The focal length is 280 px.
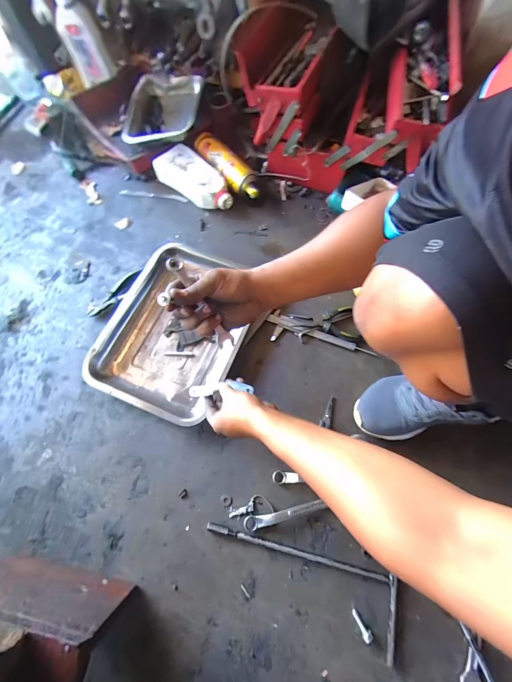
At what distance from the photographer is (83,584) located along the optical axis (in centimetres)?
41.3

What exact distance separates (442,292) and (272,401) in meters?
0.409

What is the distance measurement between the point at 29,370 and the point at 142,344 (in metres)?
0.231

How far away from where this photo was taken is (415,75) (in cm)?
57.8

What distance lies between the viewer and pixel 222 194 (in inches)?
26.47

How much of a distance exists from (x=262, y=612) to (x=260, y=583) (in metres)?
0.037

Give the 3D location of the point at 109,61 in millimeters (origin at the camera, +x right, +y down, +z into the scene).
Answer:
(-419, -799, 789)

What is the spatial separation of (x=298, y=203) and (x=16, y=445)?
80.8 centimetres

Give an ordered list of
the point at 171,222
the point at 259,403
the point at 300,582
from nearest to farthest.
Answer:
the point at 259,403 < the point at 300,582 < the point at 171,222

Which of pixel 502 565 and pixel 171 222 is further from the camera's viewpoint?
pixel 171 222

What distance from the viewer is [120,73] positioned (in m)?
0.813

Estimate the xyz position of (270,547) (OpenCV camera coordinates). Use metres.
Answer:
(0.024, 0.334, 0.447)

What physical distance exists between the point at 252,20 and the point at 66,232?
627 mm

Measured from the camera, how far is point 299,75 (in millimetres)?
587

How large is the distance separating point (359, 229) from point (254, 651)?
2.024ft

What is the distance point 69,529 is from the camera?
46.7 centimetres

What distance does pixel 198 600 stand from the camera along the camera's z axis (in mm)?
429

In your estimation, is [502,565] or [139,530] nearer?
[502,565]

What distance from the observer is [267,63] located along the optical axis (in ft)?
2.416

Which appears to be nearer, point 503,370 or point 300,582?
point 503,370

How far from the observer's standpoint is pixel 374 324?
0.230 metres

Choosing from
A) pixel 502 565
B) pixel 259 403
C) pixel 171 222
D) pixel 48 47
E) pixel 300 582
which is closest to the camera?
pixel 502 565

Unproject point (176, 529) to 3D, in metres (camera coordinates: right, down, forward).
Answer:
(-0.134, 0.316, 0.463)
